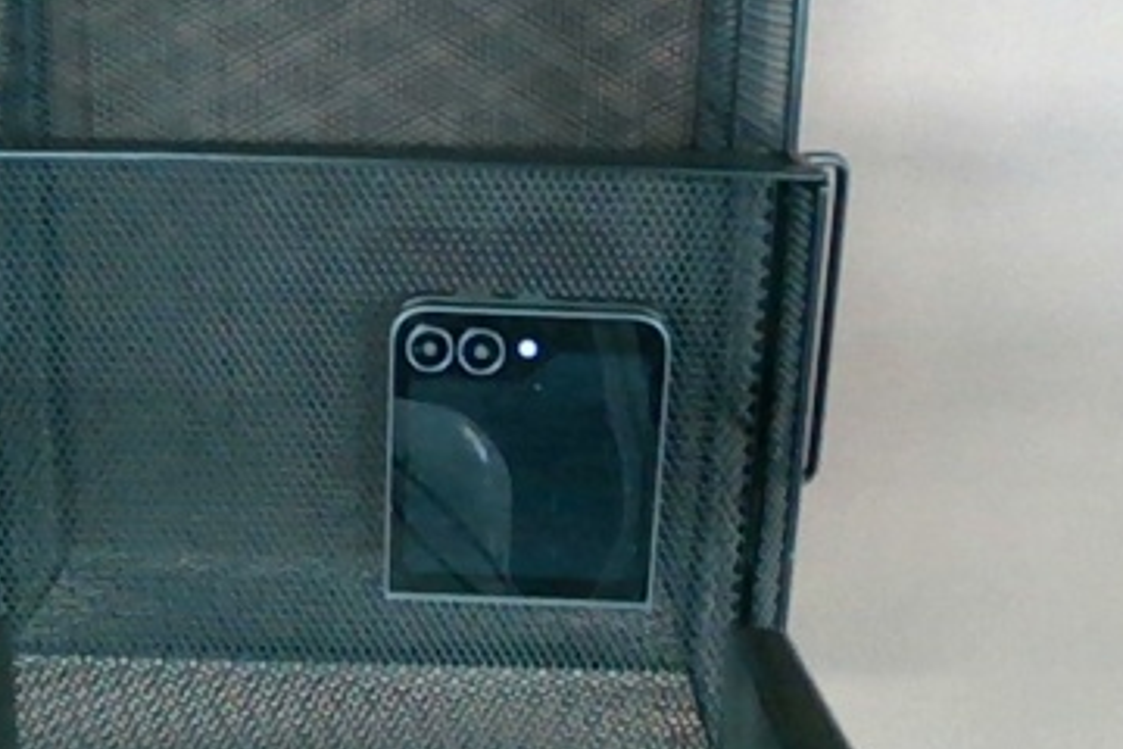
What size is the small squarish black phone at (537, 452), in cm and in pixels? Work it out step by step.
Physical size ~ 7.1 cm
Edge pixels: (388, 449), (662, 456)
Size in the image = sqrt((662 - 388)**2 + (456 - 449)**2) = 274 px
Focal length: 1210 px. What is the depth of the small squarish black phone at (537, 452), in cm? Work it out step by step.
Depth = focal length * physical size / size in the image = 1210 * 7.1 / 274 = 31.4 cm
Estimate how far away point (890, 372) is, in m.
0.460
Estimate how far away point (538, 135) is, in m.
0.439
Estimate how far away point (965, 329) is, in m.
0.456
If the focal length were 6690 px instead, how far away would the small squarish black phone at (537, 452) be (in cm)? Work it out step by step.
Depth = focal length * physical size / size in the image = 6690 * 7.1 / 274 = 173.4 cm
